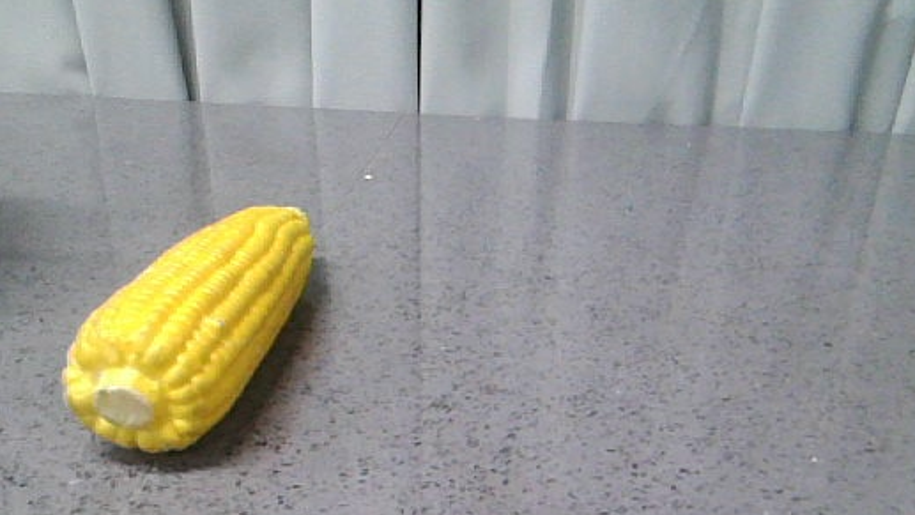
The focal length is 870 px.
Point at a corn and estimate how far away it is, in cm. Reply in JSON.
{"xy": [165, 354], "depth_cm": 25.7}
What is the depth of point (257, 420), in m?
0.300
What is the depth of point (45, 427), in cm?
29.2
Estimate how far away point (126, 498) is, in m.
0.260
